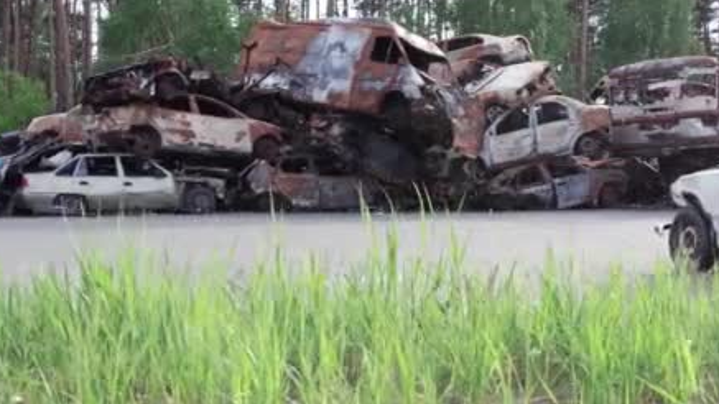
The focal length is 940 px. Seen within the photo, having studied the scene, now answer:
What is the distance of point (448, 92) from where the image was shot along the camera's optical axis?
18.2 m

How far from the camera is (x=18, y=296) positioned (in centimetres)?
390

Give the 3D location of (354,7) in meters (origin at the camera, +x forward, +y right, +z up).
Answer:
(50.96, -0.27, 10.62)

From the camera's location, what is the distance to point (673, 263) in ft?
15.1

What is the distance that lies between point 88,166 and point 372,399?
16.7m

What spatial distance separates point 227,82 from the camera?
64.8ft

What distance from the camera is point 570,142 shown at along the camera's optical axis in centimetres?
2026

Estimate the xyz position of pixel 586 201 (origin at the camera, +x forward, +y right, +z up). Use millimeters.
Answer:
(20532, 5014, 17)

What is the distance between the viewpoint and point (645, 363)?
10.2 ft

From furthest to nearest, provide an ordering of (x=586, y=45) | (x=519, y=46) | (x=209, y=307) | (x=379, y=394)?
(x=586, y=45) → (x=519, y=46) → (x=209, y=307) → (x=379, y=394)

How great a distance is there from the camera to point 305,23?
1893cm

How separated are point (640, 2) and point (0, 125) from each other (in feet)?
80.4

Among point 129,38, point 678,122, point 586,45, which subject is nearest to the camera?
point 678,122

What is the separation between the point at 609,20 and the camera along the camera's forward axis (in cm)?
3901

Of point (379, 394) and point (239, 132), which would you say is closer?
point (379, 394)

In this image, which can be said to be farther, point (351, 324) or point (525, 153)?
point (525, 153)

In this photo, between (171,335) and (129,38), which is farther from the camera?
(129,38)

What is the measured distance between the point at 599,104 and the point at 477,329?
60.4ft

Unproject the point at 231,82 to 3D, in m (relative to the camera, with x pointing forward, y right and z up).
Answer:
(19.81, -2.69, 2.51)

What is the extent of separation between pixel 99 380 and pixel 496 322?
55.4 inches

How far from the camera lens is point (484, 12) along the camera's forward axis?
114 ft

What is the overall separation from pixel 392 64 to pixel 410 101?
87cm

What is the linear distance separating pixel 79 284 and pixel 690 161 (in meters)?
18.2
